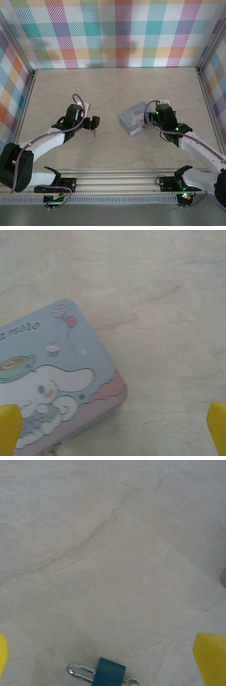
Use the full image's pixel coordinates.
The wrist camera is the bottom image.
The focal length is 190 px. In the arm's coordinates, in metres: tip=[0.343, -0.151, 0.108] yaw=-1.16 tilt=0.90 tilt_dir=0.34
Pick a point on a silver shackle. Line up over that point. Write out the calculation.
Silver shackle: at (80, 671)
Going straight down, the gripper lands at: (90, 652)
Gap right in the image ≈ -0.009 m
Gap up in the image ≈ -0.017 m
Image right, in the arm's axes = (cos(yaw), sin(yaw)) = (cos(-1.16), sin(-1.16)) = (0.399, -0.917)
Image up, in the arm's axes = (-sin(yaw), cos(yaw)) = (0.917, 0.399)
Move = gap right × image right + gap up × image up = -0.009 × (0.399, -0.917) + (-0.017) × (0.917, 0.399) = (-0.019, 0.001) m
Goal = tip + move = (0.343, -0.151) + (-0.019, 0.001) = (0.324, -0.150) m
Distance to move = √((-0.019)² + 0.001²) = 0.019 m
Lined up to begin with (within 0.02 m)? 0.019 < 0.02, so yes
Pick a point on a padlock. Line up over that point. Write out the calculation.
Padlock: at (109, 672)
Going straight down, the gripper lands at: (90, 652)
Gap right in the image ≈ 0.015 m
Gap up in the image ≈ -0.018 m
Image right, in the arm's axes = (cos(yaw), sin(yaw)) = (cos(-1.16), sin(-1.16)) = (0.399, -0.917)
Image up, in the arm's axes = (-sin(yaw), cos(yaw)) = (0.917, 0.399)
Move = gap right × image right + gap up × image up = 0.015 × (0.399, -0.917) + (-0.018) × (0.917, 0.399) = (-0.011, -0.021) m
Goal = tip + move = (0.343, -0.151) + (-0.011, -0.021) = (0.332, -0.172) m
Distance to move = √((-0.011)² + (-0.021)²) = 0.024 m
Lined up to begin with (within 0.02 m)? 0.024 ≥ 0.02, so no
